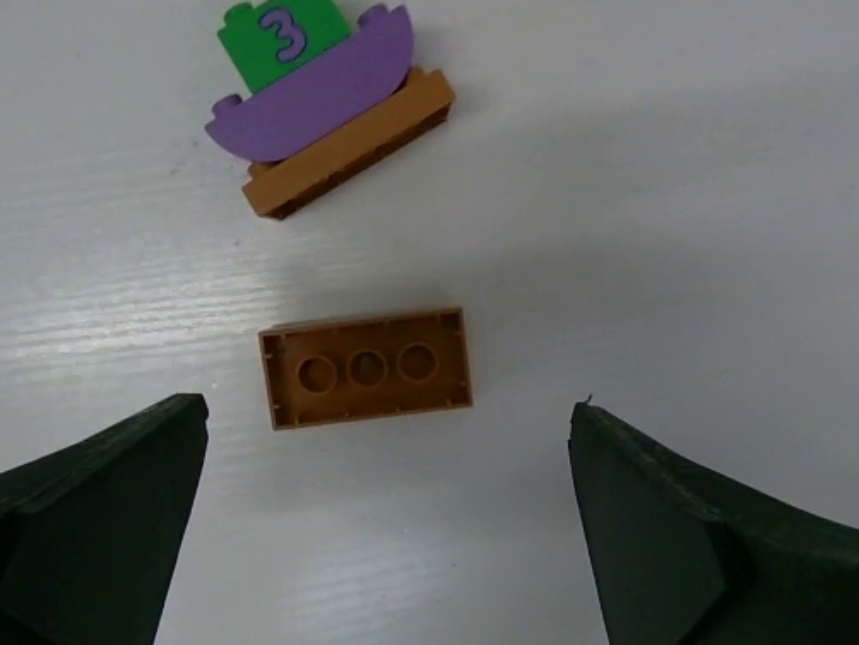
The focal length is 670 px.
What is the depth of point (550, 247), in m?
0.218
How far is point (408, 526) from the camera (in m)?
0.229
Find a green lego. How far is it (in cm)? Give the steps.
Position in the image: (276, 35)
Endpoints: (265, 2), (303, 65)
Size in the image = √((303 - 265)² + (65 - 2)²) = 74 px
Actual size ≈ 2.0 cm
Distance = focal length · actual size / size in the image = 670 · 2.0 / 74 = 18.1 cm
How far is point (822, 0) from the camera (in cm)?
21.0
